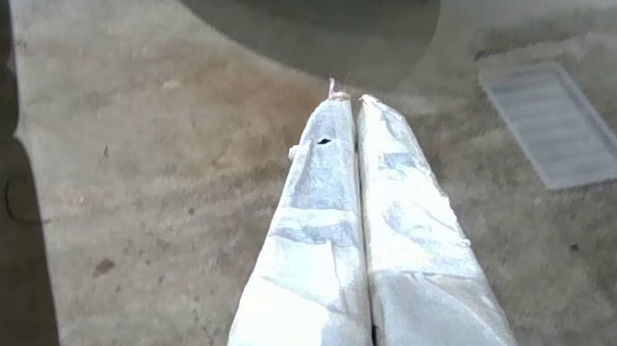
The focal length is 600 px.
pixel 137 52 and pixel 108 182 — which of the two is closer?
pixel 108 182

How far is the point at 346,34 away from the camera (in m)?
1.15

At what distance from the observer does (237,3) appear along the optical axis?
116.2cm

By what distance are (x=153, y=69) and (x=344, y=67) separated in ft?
1.11

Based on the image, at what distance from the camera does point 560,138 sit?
1.06 meters

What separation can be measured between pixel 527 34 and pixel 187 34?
2.258 feet

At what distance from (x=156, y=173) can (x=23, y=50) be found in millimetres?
352

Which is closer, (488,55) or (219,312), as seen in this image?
(219,312)

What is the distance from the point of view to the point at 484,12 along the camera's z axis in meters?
1.26

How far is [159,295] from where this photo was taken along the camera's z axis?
2.565ft

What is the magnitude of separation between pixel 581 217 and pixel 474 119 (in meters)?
0.24

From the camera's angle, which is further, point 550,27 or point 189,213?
point 550,27

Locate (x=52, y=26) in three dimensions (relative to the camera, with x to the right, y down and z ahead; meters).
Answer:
(-0.459, -0.262, 1.050)

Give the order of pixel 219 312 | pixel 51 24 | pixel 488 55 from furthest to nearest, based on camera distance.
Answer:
pixel 488 55, pixel 51 24, pixel 219 312

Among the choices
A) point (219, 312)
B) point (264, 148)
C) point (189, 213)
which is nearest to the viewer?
point (219, 312)

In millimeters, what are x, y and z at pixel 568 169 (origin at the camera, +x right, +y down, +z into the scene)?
(433, -6, 1015)

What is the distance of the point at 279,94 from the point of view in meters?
1.03

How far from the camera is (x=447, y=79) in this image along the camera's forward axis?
3.655 feet

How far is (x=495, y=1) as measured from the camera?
1287 millimetres

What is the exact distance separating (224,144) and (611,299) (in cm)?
61.6

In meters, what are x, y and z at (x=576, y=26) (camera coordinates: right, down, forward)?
(0.569, -0.313, 1.276)

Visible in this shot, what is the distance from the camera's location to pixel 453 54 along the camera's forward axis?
45.58 inches

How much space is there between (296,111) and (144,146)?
0.26 meters
